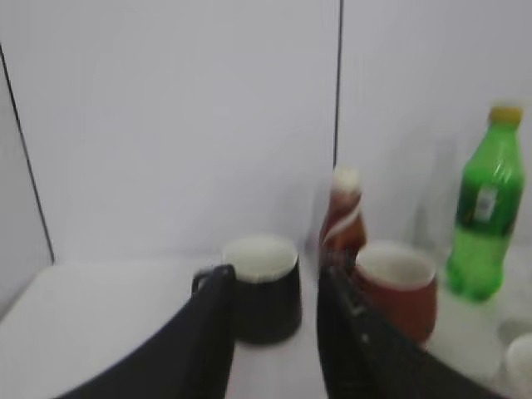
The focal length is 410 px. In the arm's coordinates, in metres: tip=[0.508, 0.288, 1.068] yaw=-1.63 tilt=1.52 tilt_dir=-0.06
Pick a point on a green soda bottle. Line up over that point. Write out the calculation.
Green soda bottle: pixel (494, 174)
Going straight down, the gripper lands: below the image
Error right in the image ≈ 0.236 m
Error up in the image ≈ 0.309 m
Image right, in the arm's axes = (cos(yaw), sin(yaw)) = (cos(-1.63), sin(-1.63)) = (-0.059, -0.998)
Image up, in the arm's axes = (-sin(yaw), cos(yaw)) = (0.998, -0.059)
Move = error right × image right + error up × image up = 0.236 × (-0.059, -0.998) + 0.309 × (0.998, -0.059) = (0.294, -0.254) m
New position = tip + move = (0.508, 0.288) + (0.294, -0.254) = (0.802, 0.034) m
Distance to move = √(0.294² + (-0.254)²) = 0.389 m
Lined up to begin with (within 0.02 m)? 0.389 ≥ 0.02, so no
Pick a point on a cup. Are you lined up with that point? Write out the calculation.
Cup: pixel (394, 273)
Going straight down, the gripper lands: below the image
Error right in the image ≈ 0.136 m
Error up in the image ≈ 0.274 m
Image right, in the arm's axes = (cos(yaw), sin(yaw)) = (cos(-1.63), sin(-1.63)) = (-0.059, -0.998)
Image up, in the arm's axes = (-sin(yaw), cos(yaw)) = (0.998, -0.059)
Move = error right × image right + error up × image up = 0.136 × (-0.059, -0.998) + 0.274 × (0.998, -0.059) = (0.265, -0.152) m
New position = tip + move = (0.508, 0.288) + (0.265, -0.152) = (0.773, 0.136) m
Distance to move = √(0.265² + (-0.152)²) = 0.305 m
Lined up (within 0.02 m)? 0.305 ≥ 0.02, so no
